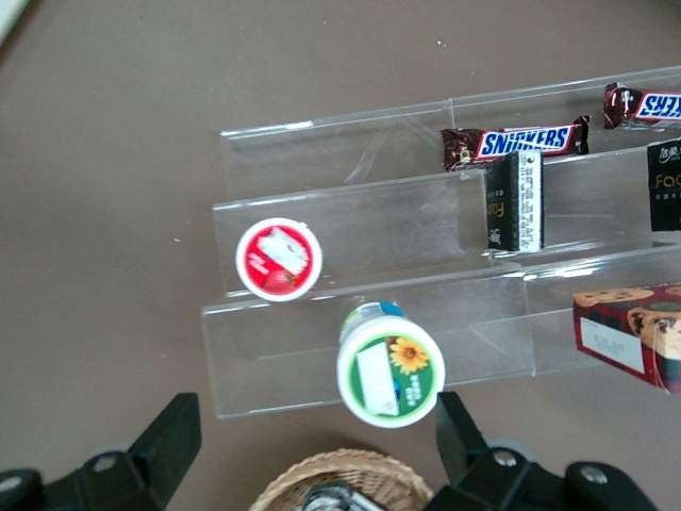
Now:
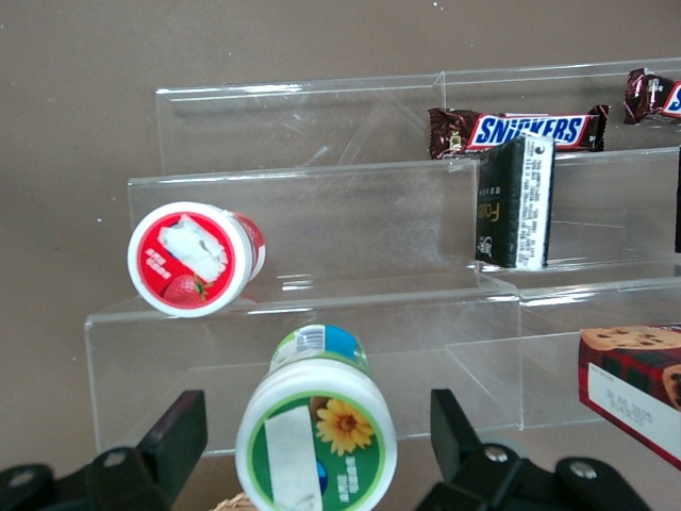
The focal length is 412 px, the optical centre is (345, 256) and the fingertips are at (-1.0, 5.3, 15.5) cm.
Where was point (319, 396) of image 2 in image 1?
[391, 336]
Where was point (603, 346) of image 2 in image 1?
[589, 303]
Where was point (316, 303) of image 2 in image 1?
[370, 287]
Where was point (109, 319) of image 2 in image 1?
[219, 308]
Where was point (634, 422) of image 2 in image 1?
[613, 353]
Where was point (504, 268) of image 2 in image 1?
[511, 252]
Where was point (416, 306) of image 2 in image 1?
[445, 284]
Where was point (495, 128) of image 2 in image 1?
[496, 141]
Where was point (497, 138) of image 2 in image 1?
[499, 150]
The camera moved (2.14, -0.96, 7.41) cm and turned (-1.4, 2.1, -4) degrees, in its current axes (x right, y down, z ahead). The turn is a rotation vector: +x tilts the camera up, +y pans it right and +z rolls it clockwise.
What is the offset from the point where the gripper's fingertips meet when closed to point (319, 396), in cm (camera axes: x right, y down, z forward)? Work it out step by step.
In image 1: (391, 336)
Lens distortion: small
Without the rotation = (391, 336) rotated by (1.4, -2.1, 4) degrees = (370, 328)
Disparity in y = 328 − 396 = -68 px
Pixels from centre = 328 − 256 = 72 px
Depth = (focal length × move down − pixels from centre × move ahead) ÷ disparity = (412 × (-0.96) − 72 × 7.41) ÷ (-68) = (-395.52 − 533.52) ÷ (-68) = -929.04 ÷ (-68) = 13.7 cm
Right of the camera = (x − centre x) × depth ÷ focal length = (319 − 345) × 13.7 ÷ 412 = -0.9 cm
Down from the camera = (y − centre y) × depth ÷ focal length = (396 − 256) × 13.7 ÷ 412 = 4.7 cm
From the fingertips = (right, down, depth) − fingertips = (-0.9, 4.7, 13.7) − (-1.0, 5.3, 15.5) = (0.1, -0.6, -1.8) cm
Between the fingers? yes
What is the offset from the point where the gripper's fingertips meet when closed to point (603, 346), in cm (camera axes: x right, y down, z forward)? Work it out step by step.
In image 1: (589, 303)
Lens distortion: small
Without the rotation = (589, 303) rotated by (1.4, -2.1, 4) degrees = (565, 308)
Disparity in x = 565 − 603 = -38 px
Pixels from centre = 565 − 345 = 220 px
Depth = (focal length × move right − pixels from centre × move ahead) ÷ disparity = (412 × 2.14 − 220 × 7.41) ÷ (-38) = (881.68 − 1630.2) ÷ (-38) = -748.52 ÷ (-38) = 19.7 cm
Right of the camera ≈ 12.5 cm
Down from the camera ≈ 4.4 cm
From the fingertips = (right, down, depth) − fingertips = (12.5, 4.4, 19.7) − (-1.0, 5.3, 15.5) = (13.5, -0.9, 4.2) cm
Between the fingers? no
